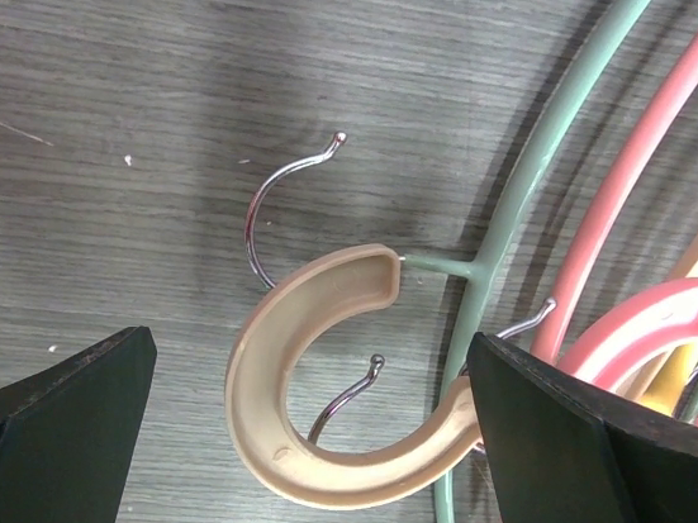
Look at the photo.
Operator: In a straight line, how far is the beige hook near (267,378) from the fingertips, in cm?
Robot: 1.6 cm
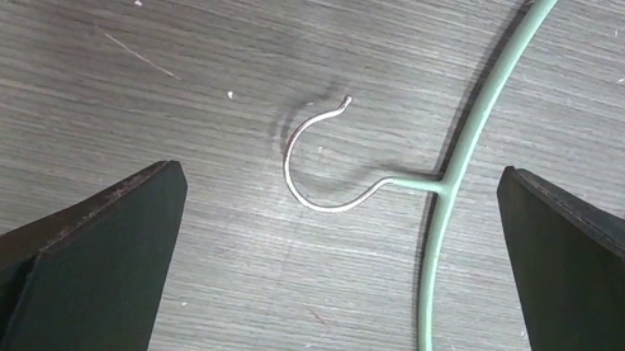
Operator: In a straight line, how far is the hook near (289,165) from the fingertips, in cm?
Robot: 11.5 cm
